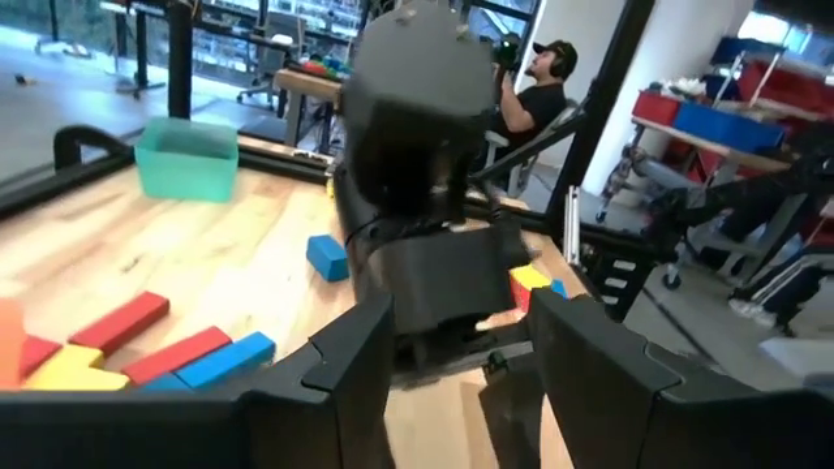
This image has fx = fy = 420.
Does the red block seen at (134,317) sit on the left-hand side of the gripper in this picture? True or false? true
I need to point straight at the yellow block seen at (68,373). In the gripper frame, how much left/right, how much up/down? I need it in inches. 9.9 in left, then 5.0 in down
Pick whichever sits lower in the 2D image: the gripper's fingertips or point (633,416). point (633,416)
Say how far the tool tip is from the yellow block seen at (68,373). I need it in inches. approximately 12.4 in
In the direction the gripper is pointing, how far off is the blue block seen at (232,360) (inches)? approximately 7.3 in
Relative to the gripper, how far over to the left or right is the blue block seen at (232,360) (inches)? 6.4 in left
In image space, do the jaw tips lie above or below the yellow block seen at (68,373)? above
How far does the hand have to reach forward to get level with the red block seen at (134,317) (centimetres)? approximately 21.0 cm
